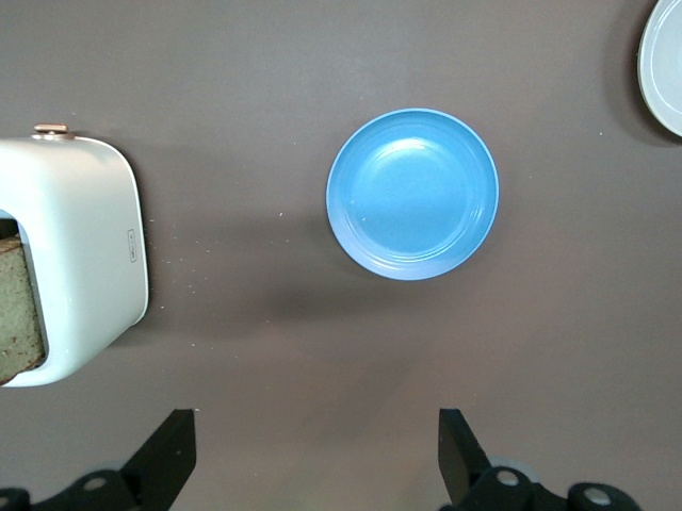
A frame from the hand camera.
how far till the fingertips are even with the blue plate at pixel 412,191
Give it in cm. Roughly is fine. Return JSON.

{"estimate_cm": 34}

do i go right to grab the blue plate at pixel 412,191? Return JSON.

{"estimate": true}

